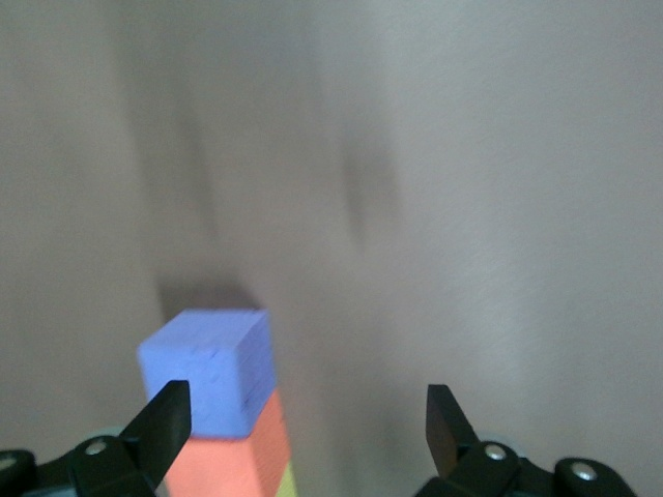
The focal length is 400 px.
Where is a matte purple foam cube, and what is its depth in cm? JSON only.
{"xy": [218, 349], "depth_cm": 22.7}
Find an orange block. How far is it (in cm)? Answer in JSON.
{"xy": [212, 466], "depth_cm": 24.4}
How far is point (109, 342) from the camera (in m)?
0.302
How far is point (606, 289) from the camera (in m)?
0.247
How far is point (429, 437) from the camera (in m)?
0.146
